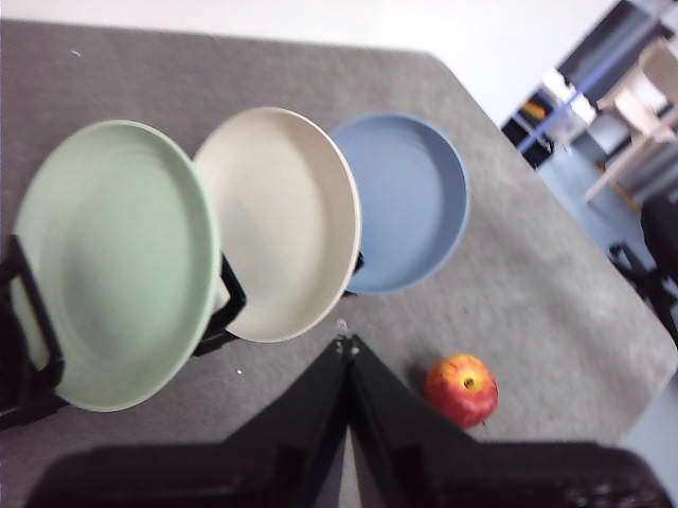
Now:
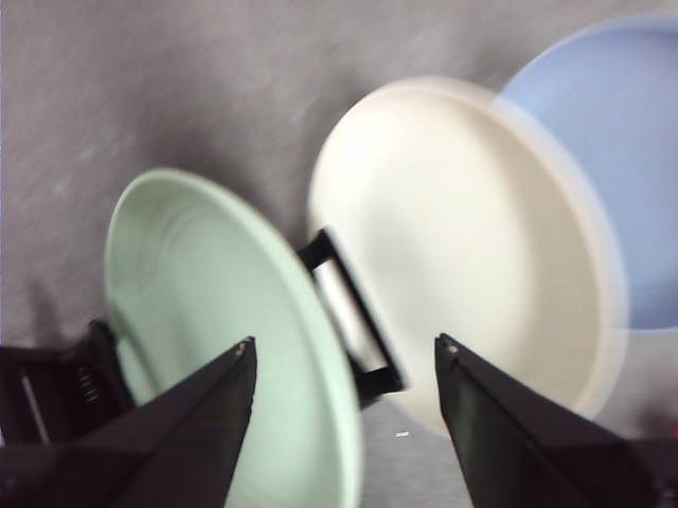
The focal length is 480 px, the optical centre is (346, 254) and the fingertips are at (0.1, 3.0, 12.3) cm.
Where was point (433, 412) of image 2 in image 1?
[271, 326]
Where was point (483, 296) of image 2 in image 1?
[294, 248]
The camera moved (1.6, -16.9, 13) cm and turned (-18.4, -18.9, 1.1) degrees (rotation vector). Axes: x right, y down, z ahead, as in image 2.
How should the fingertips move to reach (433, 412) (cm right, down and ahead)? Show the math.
Same point in image 1: (271, 326)
Lens distortion: small
Without the rotation = (271, 326) rotated by (18.4, 18.9, -1.1) degrees = (432, 169)
Parallax in y = 169 - 412 = -243 px
Pixels from centre = 169 - 254 = -85 px
Depth = (focal length * move down - pixels from centre * move ahead) / parallax = (480 * (-16.9) - (-85) * 13) / (-243) = (-8112 - (-1105)) / (-243) = -7007 / (-243) = 28.8 cm
Right of the camera = (x - centre x) * depth / focal length = (433 - 346) * 28.8 / 480 = 5.2 cm
Down from the camera = (y - centre y) * depth / focal length = (412 - 254) * 28.8 / 480 = 9.5 cm
Offset = (right, down, depth) - fingertips = (5.2, 9.5, 28.8) - (0.1, 3.0, 12.3) = (5.1, 6.5, 16.5) cm
Between the fingers? no
